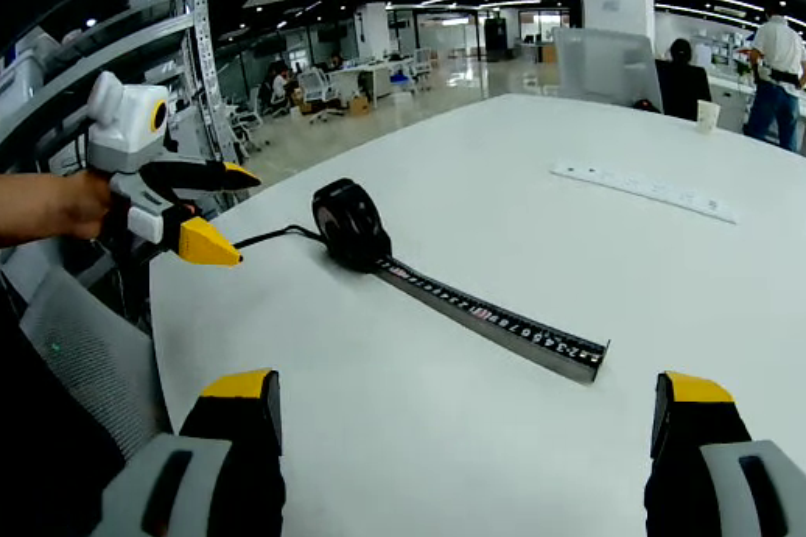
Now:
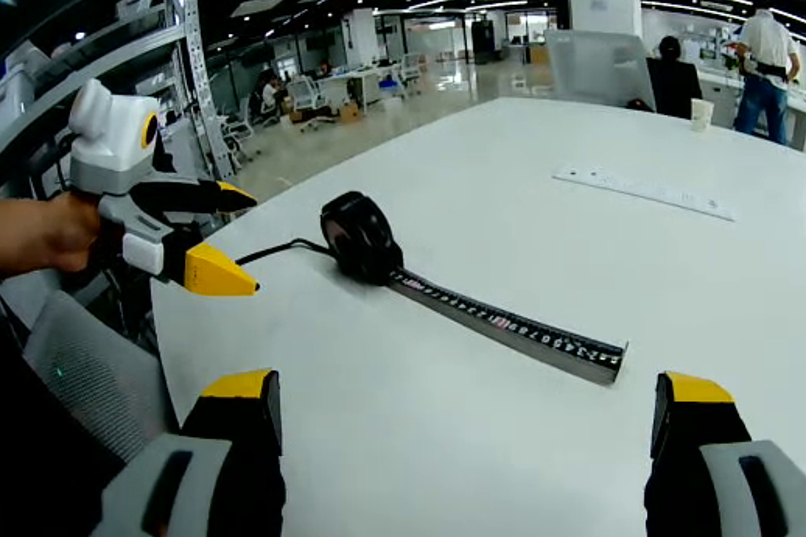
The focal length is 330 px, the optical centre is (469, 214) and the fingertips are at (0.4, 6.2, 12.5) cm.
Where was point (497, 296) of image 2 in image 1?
[482, 288]
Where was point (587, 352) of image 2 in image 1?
[567, 348]
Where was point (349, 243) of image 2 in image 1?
[338, 230]
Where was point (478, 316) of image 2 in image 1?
[460, 307]
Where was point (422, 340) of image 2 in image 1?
[409, 331]
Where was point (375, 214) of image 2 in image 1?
[364, 200]
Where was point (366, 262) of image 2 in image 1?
[351, 248]
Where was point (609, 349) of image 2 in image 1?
[590, 346]
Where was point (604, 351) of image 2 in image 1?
[584, 348]
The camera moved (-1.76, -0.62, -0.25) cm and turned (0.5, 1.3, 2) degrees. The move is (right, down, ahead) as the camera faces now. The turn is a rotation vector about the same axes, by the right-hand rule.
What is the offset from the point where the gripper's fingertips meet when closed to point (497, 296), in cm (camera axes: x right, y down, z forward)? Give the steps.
Match in image 1: (482, 288)
Lens distortion: small
Corrected for the turn = (482, 288) rotated by (-0.5, -1.3, -2) degrees = (477, 291)
Shift in x = 477 − 497 = -20 px
Pixels from centre = 477 − 469 = 8 px
Depth = (focal length × move right − pixels from centre × move ahead) ÷ shift = (330 × (-1.76) − 8 × (-0.25)) ÷ (-20) = (-580.8 − (-2)) ÷ (-20) = -578.8 ÷ (-20) = 28.9 cm
Right of the camera ≈ 2.5 cm
Down from the camera ≈ 7.4 cm
From the fingertips = (right, down, depth) − fingertips = (2.5, 7.4, 28.9) − (0.4, 6.2, 12.5) = (2.1, 1.2, 16.4) cm
Between the fingers? no
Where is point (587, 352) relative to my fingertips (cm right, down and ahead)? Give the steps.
Match in image 1: (567, 348)
Lens distortion: too large to triangulate
Depth by eye ≈ 21.4 cm
Right of the camera ≈ 8.6 cm
Down from the camera ≈ 10.0 cm
From the fingertips = (right, down, depth) − fingertips = (8.6, 10.0, 21.4) − (0.4, 6.2, 12.5) = (8.2, 3.8, 8.9) cm
Between the fingers? no
